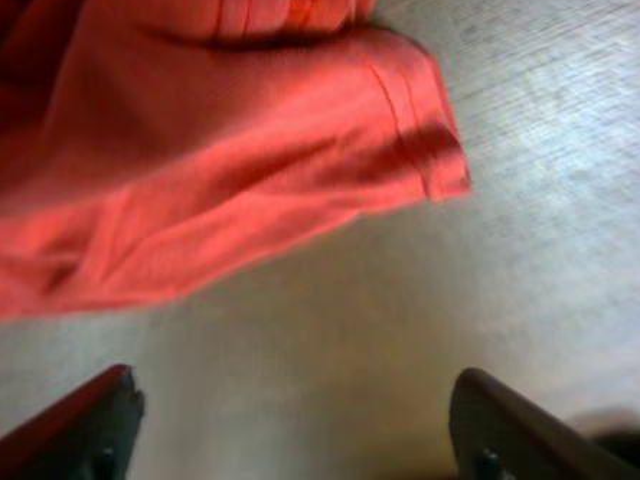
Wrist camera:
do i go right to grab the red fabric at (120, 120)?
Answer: no
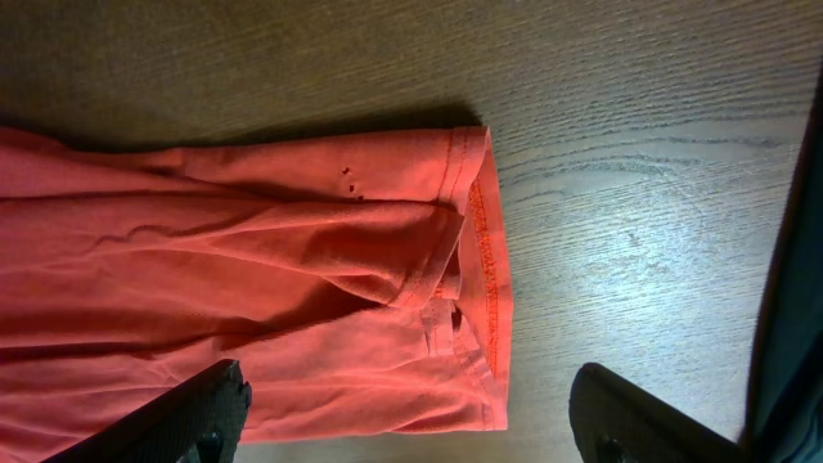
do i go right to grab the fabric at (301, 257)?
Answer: no
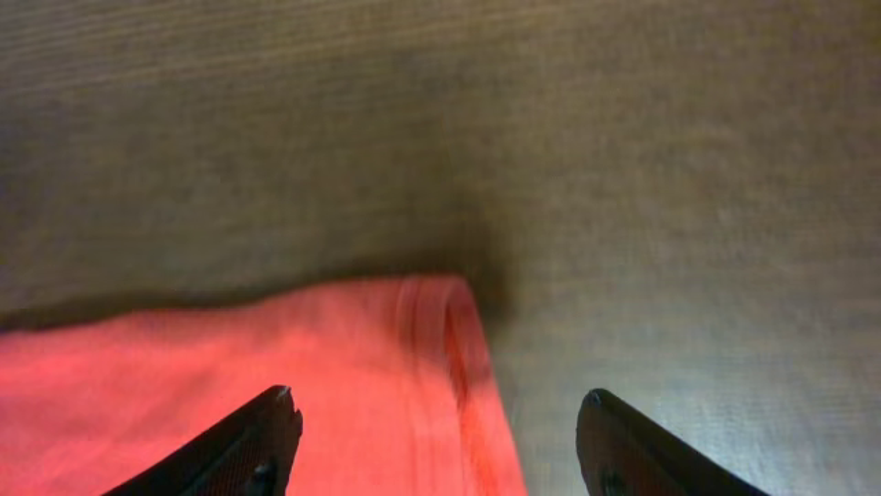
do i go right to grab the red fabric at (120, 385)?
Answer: no
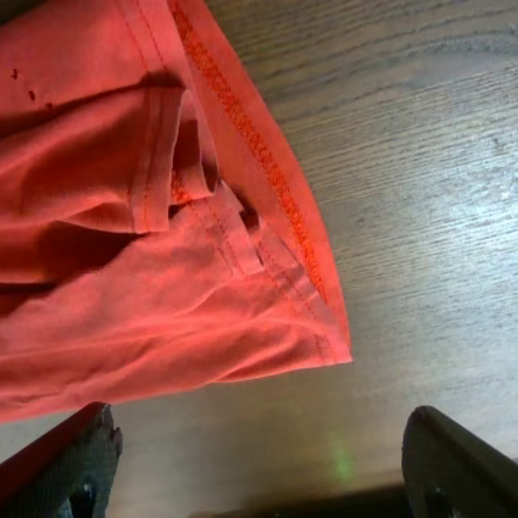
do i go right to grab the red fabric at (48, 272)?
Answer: no
